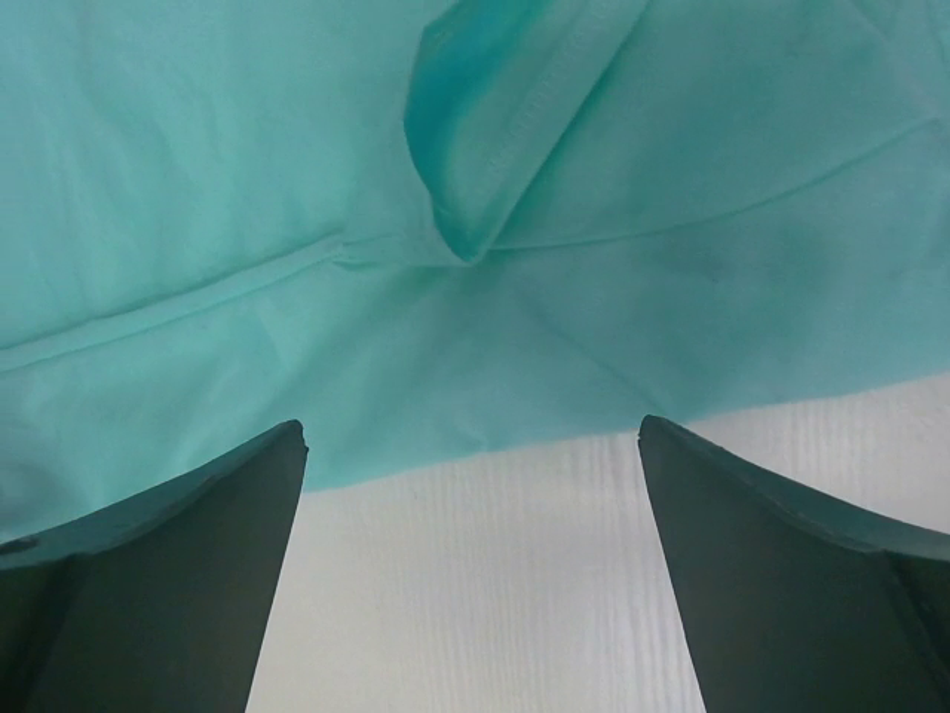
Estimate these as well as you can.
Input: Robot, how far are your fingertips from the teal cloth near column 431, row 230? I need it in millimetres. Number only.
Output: 88
